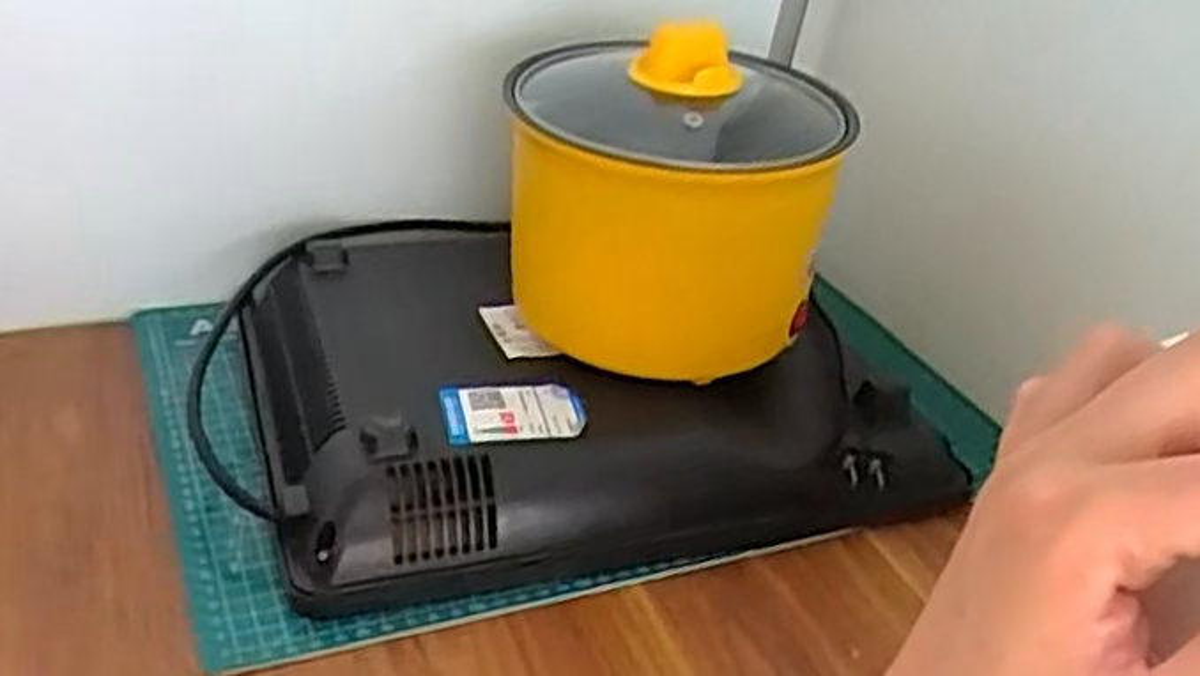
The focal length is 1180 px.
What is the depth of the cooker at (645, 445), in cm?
61.9
